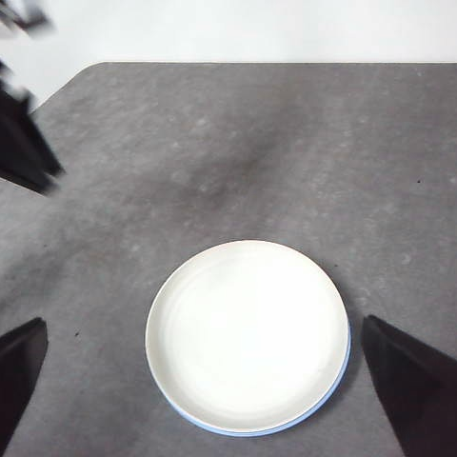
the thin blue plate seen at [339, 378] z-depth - 38.6 cm.
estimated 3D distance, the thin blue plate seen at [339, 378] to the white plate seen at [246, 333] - 10.4 cm.
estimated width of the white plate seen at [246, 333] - 20.3 cm.
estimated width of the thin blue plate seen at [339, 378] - 20.2 cm.
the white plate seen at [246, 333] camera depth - 45.3 cm.
